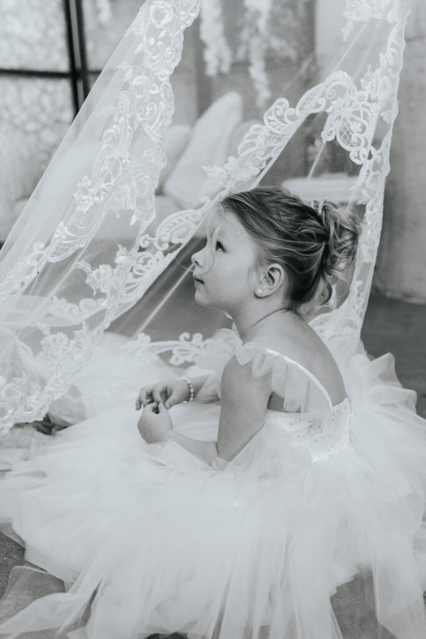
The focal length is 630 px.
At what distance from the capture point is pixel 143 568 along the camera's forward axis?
3.38 ft

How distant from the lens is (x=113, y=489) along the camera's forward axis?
3.92ft

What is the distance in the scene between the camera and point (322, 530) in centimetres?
107

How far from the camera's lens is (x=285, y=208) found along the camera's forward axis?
128cm

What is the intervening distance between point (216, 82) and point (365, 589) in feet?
3.78

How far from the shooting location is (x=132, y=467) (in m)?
1.24

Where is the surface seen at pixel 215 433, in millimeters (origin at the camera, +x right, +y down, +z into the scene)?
(6, 259, 1429)

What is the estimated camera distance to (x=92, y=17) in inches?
113

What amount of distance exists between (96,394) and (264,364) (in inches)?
25.9

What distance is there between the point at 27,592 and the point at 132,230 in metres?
0.71

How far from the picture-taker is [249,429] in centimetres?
116

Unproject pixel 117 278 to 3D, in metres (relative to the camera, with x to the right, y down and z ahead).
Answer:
(-0.20, -0.09, 1.31)

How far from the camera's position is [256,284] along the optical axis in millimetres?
1267

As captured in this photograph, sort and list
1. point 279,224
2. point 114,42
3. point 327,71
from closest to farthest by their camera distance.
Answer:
point 279,224 < point 327,71 < point 114,42

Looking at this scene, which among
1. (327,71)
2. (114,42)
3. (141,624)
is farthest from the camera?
(114,42)

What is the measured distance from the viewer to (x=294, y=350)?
1206 millimetres

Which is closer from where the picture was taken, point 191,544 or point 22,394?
point 191,544

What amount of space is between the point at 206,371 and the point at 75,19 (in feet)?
7.61

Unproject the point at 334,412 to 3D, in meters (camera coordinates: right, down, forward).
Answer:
(0.24, 0.19, 1.26)

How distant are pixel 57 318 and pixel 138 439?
0.32m

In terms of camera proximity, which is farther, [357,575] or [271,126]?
[271,126]

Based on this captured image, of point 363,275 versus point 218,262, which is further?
point 363,275

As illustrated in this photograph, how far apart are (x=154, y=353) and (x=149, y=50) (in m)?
0.78
